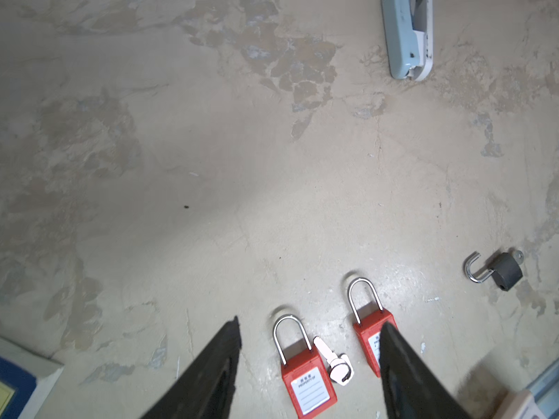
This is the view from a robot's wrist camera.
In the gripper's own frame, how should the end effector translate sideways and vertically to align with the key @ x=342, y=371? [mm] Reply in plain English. The in-plane displacement from the gripper axis to the key @ x=342, y=371 amounts to 35 mm to the right and 163 mm down.
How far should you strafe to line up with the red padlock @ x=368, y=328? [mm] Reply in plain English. Laterally, the red padlock @ x=368, y=328 lies away from the gripper tips by 59 mm to the right.
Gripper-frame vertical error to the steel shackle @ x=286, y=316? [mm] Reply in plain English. The TCP, moving up or down in the gripper's frame to center on the steel shackle @ x=286, y=316, needs to go 105 mm down.
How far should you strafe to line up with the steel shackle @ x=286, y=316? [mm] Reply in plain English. Laterally, the steel shackle @ x=286, y=316 lies away from the gripper tips by 20 mm to the left.
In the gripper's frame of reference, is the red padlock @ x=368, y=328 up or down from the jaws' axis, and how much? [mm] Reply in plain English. For the arm to point straight at the red padlock @ x=368, y=328, its up/down shift in the gripper's own frame is 117 mm down.
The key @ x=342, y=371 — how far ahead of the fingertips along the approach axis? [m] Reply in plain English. Counting only the direction the gripper points, the key @ x=342, y=371 is ahead of the jaw tips by 0.079 m.
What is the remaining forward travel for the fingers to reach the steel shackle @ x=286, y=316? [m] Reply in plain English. The axial distance from the jaws to the steel shackle @ x=286, y=316 is 0.095 m.
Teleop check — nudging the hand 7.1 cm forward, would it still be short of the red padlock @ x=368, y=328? Yes
